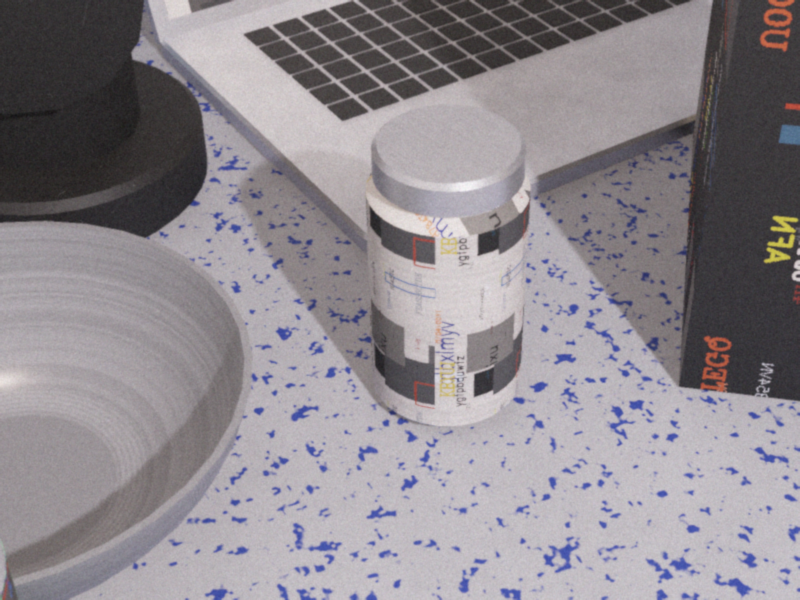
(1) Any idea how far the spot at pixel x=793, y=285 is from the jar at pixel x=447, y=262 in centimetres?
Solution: About 13.8 centimeters.
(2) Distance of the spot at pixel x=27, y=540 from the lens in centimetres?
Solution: About 50.8 centimeters.
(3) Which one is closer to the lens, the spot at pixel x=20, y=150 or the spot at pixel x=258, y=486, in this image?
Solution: The spot at pixel x=258, y=486.
